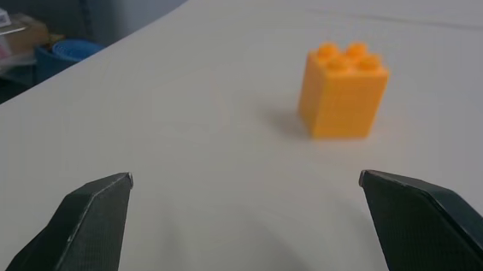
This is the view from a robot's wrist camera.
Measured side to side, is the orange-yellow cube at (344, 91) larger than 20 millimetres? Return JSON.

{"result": true}

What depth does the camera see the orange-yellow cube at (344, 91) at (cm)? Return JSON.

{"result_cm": 16.9}

